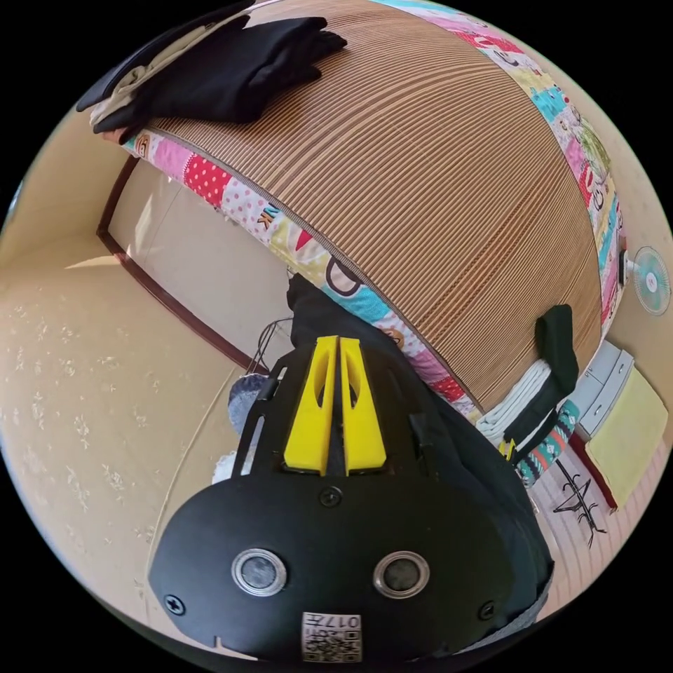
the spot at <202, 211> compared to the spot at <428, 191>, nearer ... The spot at <428, 191>
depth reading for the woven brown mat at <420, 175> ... 23.1cm
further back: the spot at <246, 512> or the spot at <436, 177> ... The spot at <436, 177>
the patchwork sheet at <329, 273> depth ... 30.0cm
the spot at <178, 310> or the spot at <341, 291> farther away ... The spot at <178, 310>
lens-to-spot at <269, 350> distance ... 106.3cm
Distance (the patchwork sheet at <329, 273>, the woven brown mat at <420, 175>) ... 22.7cm
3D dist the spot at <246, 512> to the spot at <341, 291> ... 31.0cm
